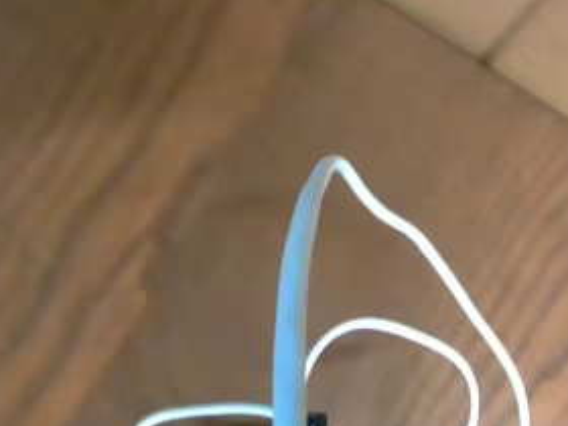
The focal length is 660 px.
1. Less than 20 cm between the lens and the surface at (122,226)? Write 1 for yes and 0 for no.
0
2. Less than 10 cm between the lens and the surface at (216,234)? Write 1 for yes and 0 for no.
0
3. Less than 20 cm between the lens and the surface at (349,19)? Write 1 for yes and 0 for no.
0
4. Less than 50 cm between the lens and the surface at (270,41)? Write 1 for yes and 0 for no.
1
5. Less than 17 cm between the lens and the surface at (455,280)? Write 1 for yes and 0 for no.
0
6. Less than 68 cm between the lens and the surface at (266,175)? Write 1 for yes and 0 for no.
1
